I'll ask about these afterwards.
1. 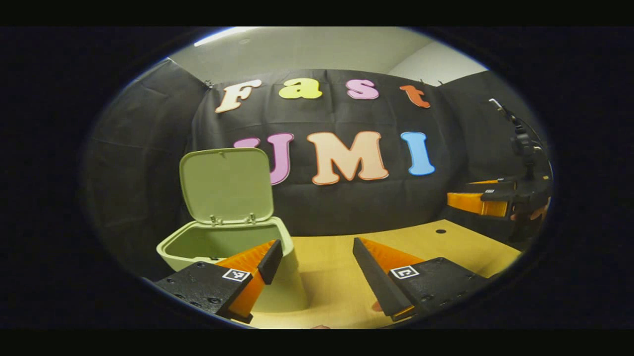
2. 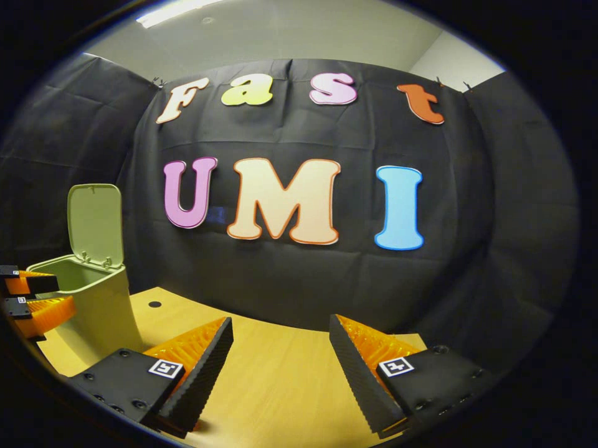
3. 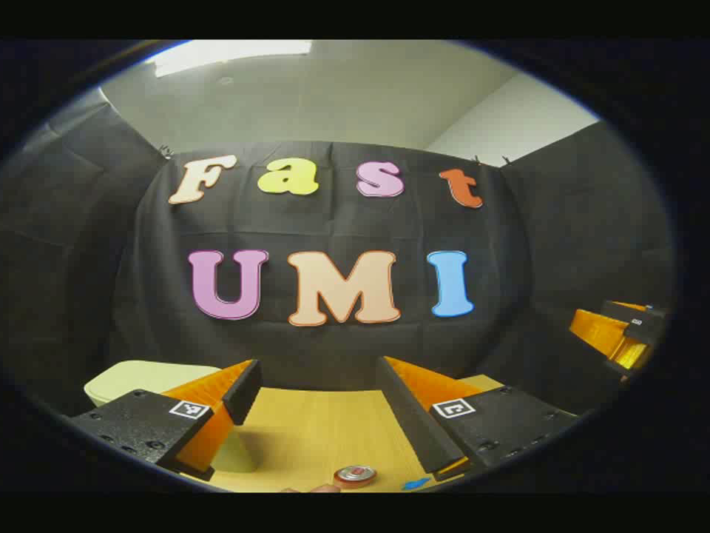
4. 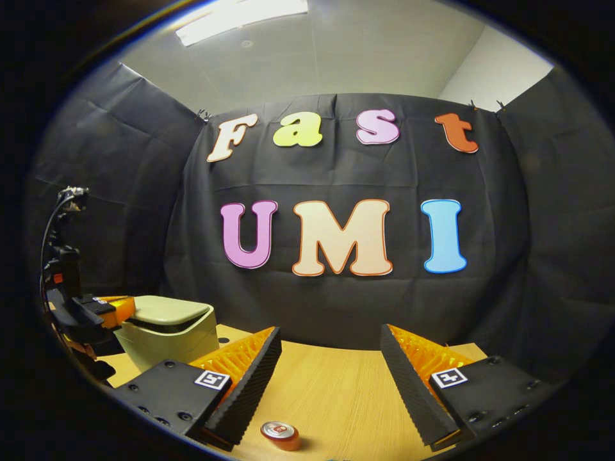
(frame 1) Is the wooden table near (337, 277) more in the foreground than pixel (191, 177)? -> No
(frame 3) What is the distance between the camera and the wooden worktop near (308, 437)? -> Maybe 47.4 centimeters.
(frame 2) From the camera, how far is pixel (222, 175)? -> About 63.0 centimeters.
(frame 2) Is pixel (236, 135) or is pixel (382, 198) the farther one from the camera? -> Probably pixel (236, 135).
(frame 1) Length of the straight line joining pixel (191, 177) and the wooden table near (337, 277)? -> They're about 54.0 centimeters apart.
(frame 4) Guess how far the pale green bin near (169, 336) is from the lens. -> The pale green bin near (169, 336) sits about 21.4 centimeters away.
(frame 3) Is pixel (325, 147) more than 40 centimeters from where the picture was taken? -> Yes
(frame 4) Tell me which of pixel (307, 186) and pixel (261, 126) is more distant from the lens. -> pixel (261, 126)
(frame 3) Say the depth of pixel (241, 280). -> Pixel (241, 280) sits about 68.9 centimeters away.
